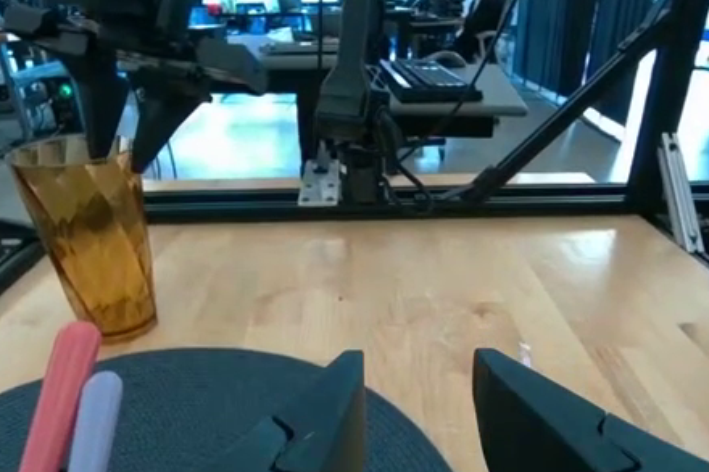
From where this photo was taken, how far away is the red-pink handle seen at (78, 342) in inches? Just the number.
Answer: 9.4
How much left-right adjustment before the fingers are lined up with the red-pink handle seen at (78, 342) in inches? Just the number. Count right as positive.
Answer: -5.7
